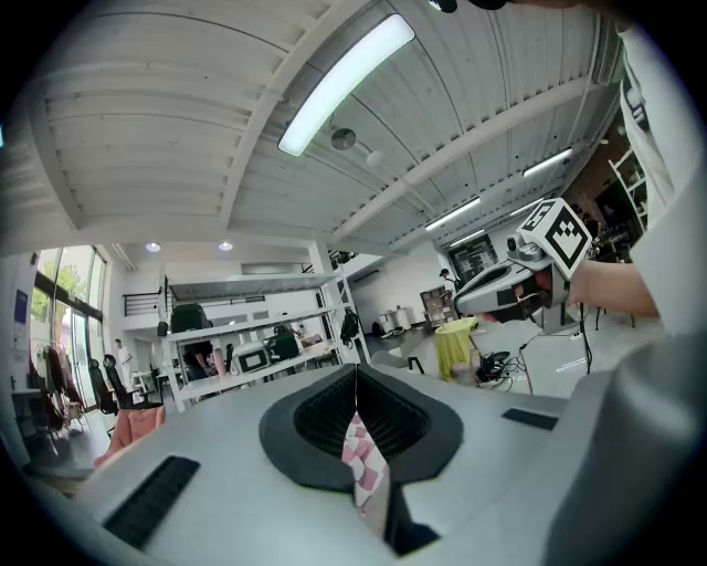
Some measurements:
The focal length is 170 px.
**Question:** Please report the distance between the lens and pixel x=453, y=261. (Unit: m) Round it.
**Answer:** 6.1 metres

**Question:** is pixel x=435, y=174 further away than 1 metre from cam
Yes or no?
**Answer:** yes

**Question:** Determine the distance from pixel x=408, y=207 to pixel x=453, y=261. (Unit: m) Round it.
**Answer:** 4.2 metres

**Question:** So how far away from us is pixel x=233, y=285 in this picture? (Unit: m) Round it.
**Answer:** 1.4 metres

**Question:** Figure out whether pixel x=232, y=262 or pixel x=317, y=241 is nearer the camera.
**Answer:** pixel x=317, y=241

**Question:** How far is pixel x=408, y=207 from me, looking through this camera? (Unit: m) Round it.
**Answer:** 3.0 metres

